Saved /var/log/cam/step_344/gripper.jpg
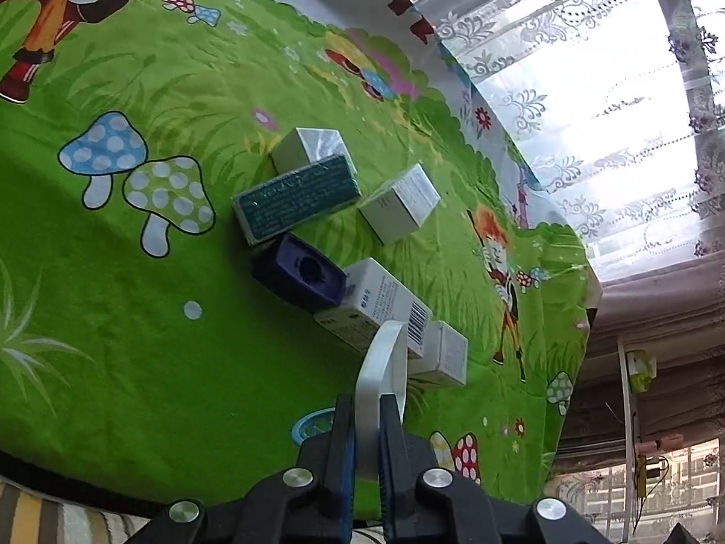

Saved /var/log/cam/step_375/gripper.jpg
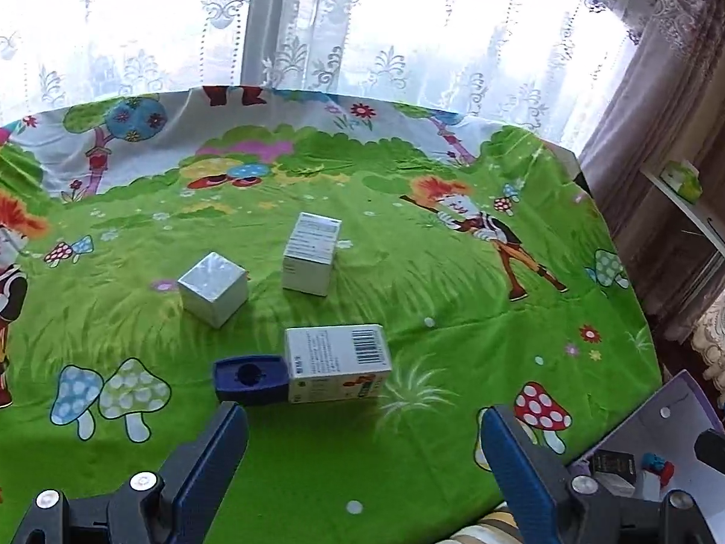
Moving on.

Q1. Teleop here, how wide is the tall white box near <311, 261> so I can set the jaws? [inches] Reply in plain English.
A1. roughly 1.6 in

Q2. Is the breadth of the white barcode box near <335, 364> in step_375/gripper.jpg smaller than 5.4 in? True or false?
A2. True

